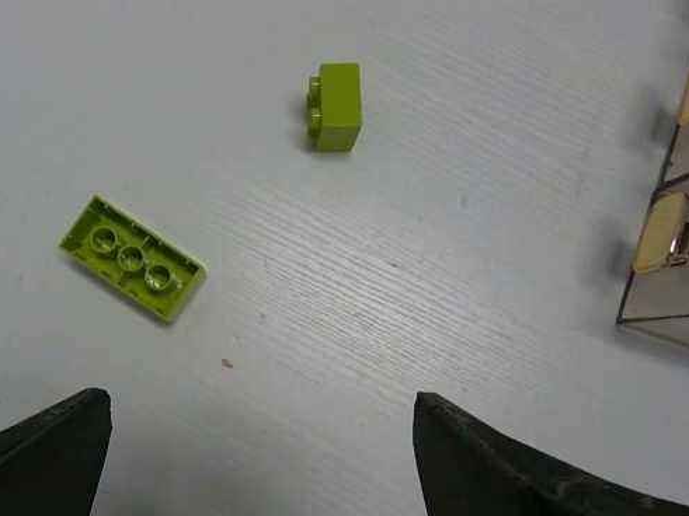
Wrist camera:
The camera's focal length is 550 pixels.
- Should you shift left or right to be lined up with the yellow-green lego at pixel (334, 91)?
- right
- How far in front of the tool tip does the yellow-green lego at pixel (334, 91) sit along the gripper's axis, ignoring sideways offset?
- 177 millimeters
